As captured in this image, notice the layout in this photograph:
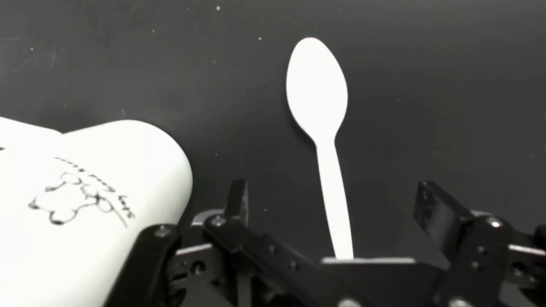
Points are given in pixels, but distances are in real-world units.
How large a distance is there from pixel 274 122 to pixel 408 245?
0.119 m

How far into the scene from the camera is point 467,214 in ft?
0.413

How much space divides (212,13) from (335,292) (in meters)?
0.145

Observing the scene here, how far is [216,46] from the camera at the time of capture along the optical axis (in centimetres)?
16.6

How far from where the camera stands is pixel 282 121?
0.178 metres

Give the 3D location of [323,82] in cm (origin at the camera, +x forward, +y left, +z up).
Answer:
(16.8, -2.6, 3.9)

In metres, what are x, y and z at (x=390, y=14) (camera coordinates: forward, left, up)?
(0.159, -0.059, 0.072)

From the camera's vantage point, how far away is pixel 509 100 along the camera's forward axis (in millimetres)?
171

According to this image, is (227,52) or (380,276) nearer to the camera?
(380,276)

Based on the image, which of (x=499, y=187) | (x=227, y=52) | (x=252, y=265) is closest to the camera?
(x=252, y=265)

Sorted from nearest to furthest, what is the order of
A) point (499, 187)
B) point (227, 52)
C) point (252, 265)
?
point (252, 265) < point (227, 52) < point (499, 187)

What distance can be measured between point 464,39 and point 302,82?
0.281 ft

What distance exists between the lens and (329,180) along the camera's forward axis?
0.188m

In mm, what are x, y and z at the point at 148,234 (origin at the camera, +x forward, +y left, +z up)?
(105, 42, -27)

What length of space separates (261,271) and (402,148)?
0.423 feet

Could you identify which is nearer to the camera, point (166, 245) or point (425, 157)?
point (166, 245)

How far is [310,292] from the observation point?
7.3cm

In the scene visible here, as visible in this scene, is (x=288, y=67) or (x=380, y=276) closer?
(x=380, y=276)

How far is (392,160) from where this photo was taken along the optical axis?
0.184 m

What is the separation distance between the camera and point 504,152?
0.181m

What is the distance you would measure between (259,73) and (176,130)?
0.190 feet

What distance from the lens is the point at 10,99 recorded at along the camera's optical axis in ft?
0.585

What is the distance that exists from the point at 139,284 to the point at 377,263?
0.069m
